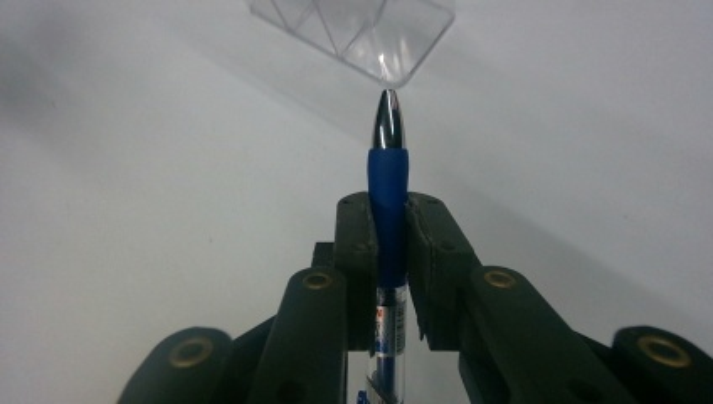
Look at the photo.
| closest to lens, the blue pen seen at (387, 202) or point (439, 143) | The blue pen seen at (387, 202) |
| point (288, 32) distance from viewpoint | 227 millimeters |
| point (217, 238) observed depth | 201 millimeters |
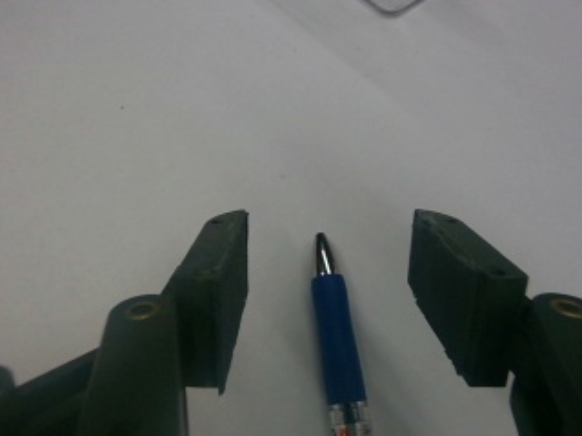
| closest to lens, the blue pen seen at (337, 338) or point (510, 340) | Point (510, 340) |
| point (571, 102) distance from viewpoint | 166 millimeters |
| point (217, 347) observed depth | 71 millimeters |
